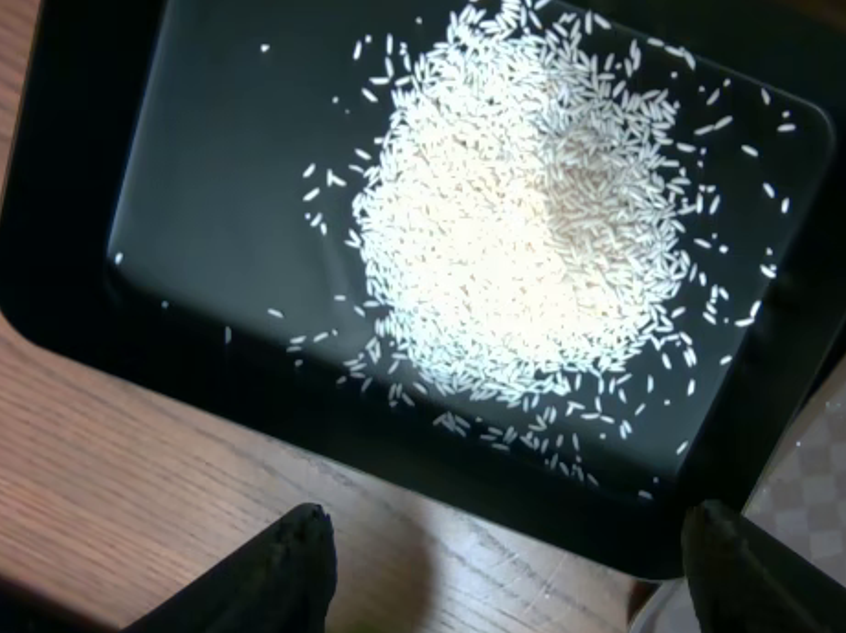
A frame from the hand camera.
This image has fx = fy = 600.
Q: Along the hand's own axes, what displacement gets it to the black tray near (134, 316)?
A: Left by 14.9 cm, down by 3.1 cm, forward by 14.6 cm.
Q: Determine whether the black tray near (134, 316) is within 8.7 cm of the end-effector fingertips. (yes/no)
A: No.
